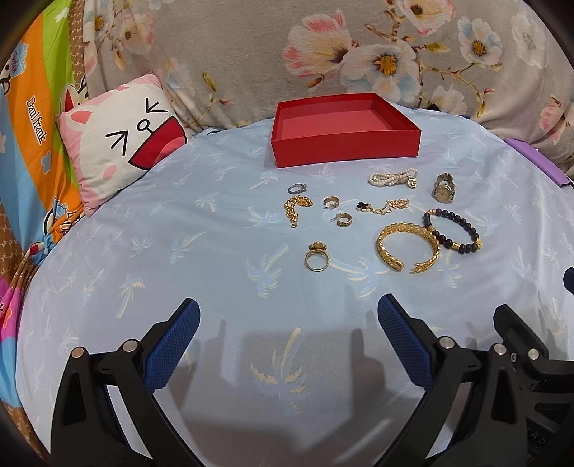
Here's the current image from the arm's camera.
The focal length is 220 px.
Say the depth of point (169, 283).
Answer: approx. 18.8 cm
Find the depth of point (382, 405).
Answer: approx. 9.0 cm
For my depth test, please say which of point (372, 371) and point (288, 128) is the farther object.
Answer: point (288, 128)
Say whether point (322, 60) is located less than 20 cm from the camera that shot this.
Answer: no
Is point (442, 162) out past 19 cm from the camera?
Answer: yes
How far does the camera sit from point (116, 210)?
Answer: approx. 34.9 cm
